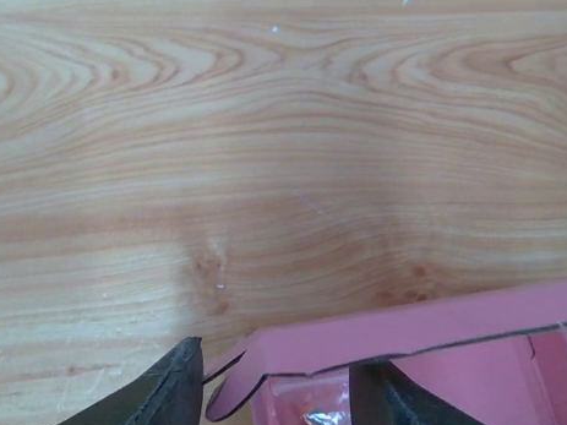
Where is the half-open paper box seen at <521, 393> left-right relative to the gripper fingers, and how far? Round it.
Right 11 cm.
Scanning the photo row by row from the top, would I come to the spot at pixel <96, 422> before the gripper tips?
No.
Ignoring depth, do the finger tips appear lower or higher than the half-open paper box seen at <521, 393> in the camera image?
Higher.
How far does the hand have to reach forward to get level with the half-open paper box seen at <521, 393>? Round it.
3 cm.
